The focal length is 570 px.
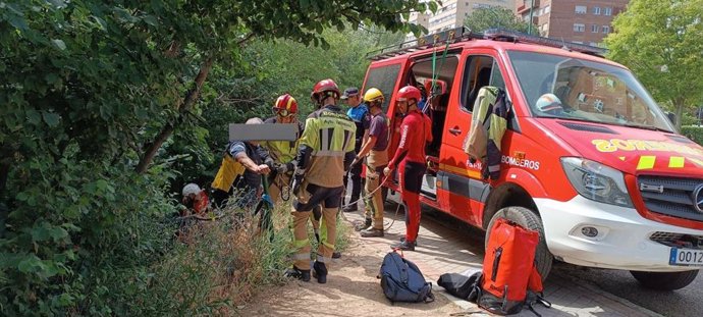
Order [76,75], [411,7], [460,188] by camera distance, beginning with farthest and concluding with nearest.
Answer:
[460,188]
[411,7]
[76,75]

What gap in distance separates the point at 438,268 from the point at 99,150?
12.4 ft

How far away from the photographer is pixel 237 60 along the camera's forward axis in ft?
13.6

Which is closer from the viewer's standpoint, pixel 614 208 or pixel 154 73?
pixel 154 73

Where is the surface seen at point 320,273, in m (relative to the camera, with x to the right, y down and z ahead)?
(-0.27, 1.00, 4.99)

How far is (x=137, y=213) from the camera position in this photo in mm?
3219

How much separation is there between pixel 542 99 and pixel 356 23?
253 cm

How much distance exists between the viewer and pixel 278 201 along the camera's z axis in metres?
6.29

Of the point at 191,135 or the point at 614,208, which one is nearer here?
the point at 191,135

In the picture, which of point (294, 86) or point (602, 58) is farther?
point (294, 86)

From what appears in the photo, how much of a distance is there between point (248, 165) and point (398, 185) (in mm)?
2675

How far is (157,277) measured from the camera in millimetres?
3549

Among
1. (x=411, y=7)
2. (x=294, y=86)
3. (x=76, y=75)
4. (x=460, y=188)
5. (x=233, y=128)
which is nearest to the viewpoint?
(x=76, y=75)

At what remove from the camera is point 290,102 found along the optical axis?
18.3 ft

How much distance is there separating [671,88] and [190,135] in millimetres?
25089

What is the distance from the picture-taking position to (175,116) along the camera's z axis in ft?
10.6

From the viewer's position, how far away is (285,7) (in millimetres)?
3396

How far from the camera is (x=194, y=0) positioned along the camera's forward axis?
10.3 feet

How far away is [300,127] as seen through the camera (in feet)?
20.7

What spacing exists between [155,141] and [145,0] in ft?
3.27

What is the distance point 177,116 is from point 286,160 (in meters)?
2.60

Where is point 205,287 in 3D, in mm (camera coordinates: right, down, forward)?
(-935, 827, 3658)

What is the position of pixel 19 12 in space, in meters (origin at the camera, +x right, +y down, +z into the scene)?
(-1.14, -0.50, 1.97)
